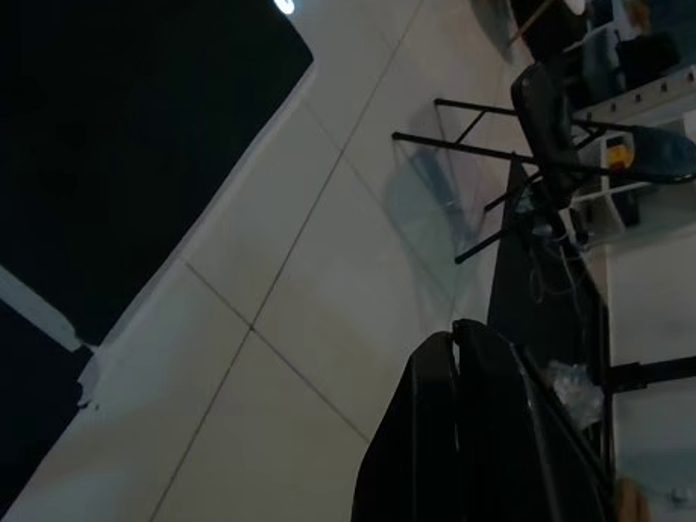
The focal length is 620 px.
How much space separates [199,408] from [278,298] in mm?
297

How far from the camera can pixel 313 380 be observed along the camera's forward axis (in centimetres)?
126.9

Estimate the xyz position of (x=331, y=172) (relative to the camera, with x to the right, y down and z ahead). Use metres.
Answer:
(-0.039, -0.219, 1.519)

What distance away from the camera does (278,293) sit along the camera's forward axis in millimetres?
1247

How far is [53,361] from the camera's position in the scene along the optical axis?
822 mm

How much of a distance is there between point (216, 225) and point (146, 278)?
0.231 meters

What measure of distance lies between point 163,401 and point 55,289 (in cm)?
24.4

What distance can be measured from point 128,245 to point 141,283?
2.32 inches

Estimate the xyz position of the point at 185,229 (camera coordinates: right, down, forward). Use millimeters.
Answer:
(-263, -52, 1030)

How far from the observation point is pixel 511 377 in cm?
8.4

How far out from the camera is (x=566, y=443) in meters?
0.077

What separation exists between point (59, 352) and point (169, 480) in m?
0.256

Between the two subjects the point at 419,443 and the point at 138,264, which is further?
the point at 138,264

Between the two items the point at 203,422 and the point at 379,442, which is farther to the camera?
the point at 203,422

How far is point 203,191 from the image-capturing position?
1.085m

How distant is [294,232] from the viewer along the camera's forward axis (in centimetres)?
134.4

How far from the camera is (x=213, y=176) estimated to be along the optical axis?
1114mm

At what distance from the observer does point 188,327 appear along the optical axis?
103.8 cm

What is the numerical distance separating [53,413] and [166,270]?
25.3 centimetres

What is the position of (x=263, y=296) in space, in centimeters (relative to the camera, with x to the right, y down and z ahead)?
(-16.1, 6.8, 120.6)
